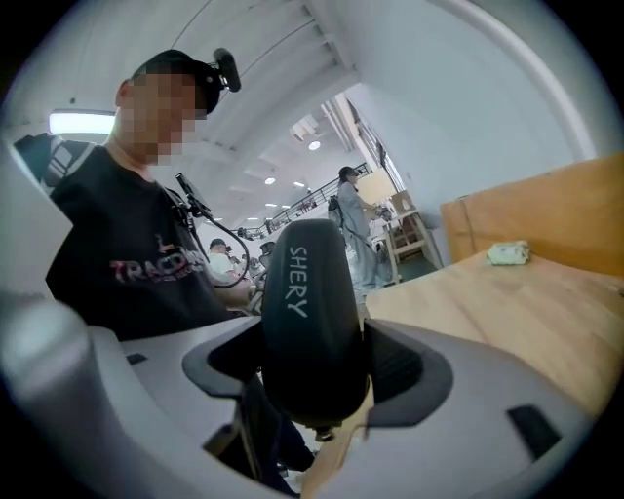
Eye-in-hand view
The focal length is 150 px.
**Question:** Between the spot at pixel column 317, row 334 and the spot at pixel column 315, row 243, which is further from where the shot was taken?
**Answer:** The spot at pixel column 315, row 243

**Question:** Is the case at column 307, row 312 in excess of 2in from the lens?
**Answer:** Yes

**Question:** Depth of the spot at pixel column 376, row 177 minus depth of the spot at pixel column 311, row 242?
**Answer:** ~107.2in

